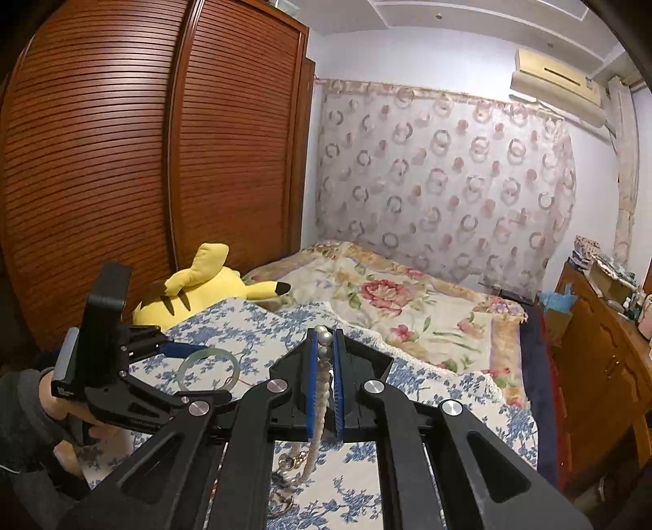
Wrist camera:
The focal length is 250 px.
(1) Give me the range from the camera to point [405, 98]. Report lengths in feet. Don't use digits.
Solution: five feet
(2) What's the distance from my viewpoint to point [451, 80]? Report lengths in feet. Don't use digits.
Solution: four feet
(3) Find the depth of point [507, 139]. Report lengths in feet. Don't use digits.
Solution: four feet
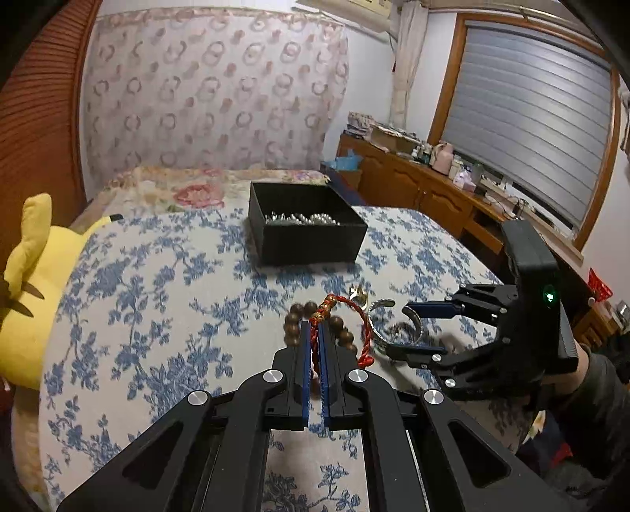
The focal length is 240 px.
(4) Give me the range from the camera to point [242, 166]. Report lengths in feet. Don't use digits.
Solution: six feet
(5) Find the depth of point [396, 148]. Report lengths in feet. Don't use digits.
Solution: five feet
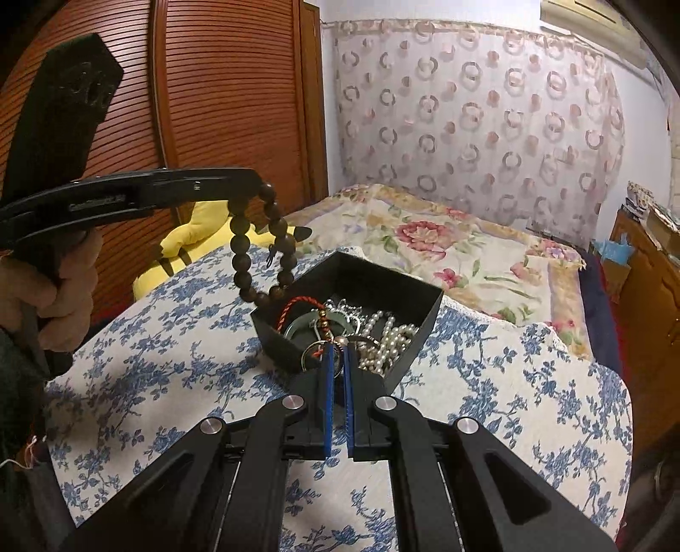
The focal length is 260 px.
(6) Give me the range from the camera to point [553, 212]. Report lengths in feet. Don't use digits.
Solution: five feet
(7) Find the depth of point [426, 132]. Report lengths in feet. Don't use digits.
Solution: five feet
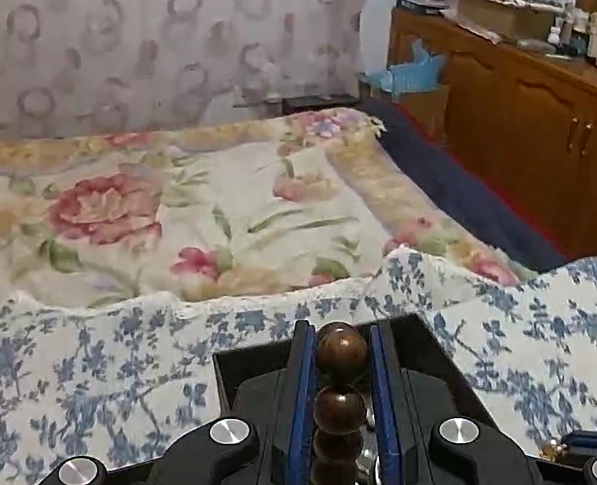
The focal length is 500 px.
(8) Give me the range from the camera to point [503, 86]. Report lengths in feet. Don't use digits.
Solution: five feet
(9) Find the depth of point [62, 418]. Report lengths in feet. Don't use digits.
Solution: one foot
